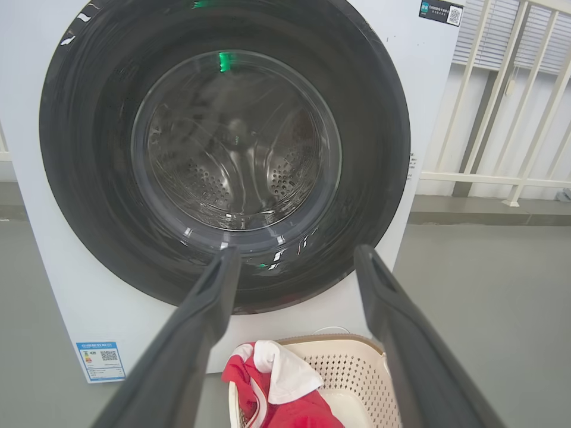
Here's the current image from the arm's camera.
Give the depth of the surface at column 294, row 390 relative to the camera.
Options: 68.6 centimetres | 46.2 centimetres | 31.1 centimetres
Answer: 46.2 centimetres
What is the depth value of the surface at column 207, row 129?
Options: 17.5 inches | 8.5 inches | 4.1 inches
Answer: 17.5 inches
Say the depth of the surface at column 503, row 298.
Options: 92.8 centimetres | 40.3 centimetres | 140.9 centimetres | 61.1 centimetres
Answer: 92.8 centimetres
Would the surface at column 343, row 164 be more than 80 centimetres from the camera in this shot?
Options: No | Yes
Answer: No
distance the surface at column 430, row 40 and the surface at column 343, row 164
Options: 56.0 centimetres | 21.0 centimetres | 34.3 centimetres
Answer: 21.0 centimetres
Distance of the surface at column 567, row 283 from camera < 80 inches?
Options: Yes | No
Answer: Yes
